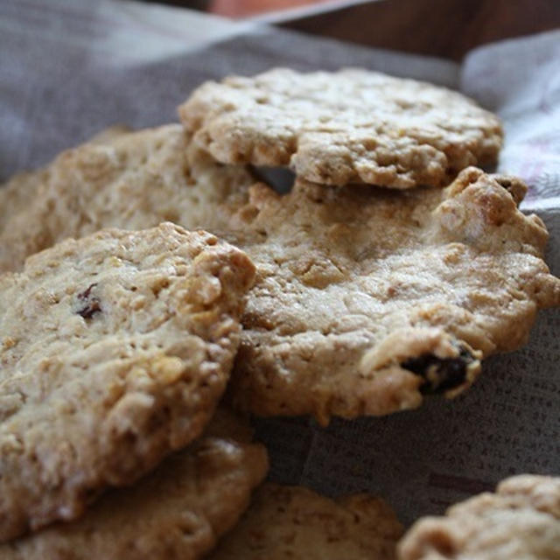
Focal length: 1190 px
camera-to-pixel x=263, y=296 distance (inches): 9
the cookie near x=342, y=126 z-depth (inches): 10
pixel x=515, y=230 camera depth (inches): 9
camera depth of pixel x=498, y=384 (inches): 9
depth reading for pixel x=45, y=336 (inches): 9
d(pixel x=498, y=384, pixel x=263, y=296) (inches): 2
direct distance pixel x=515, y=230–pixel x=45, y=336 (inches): 4
